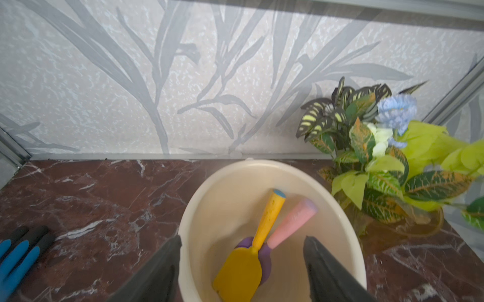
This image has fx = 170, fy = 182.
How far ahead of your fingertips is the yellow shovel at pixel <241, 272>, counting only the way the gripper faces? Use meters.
0.105 meters

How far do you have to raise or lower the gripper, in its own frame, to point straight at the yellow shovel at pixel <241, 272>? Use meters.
down: 0.213 meters

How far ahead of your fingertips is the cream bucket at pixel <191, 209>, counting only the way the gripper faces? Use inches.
3.9 inches

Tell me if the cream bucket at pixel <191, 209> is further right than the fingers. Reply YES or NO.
NO

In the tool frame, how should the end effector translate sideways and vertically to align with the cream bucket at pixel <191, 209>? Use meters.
left: 0.063 meters / down: 0.073 meters

